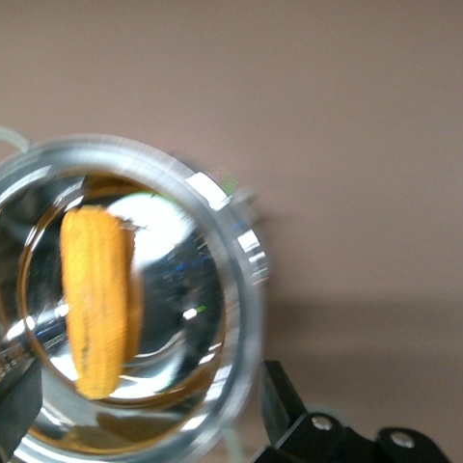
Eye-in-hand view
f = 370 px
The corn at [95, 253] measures 4.6 centimetres across.
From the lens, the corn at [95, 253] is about 28.3 centimetres away.
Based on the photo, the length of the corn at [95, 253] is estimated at 14.8 centimetres.
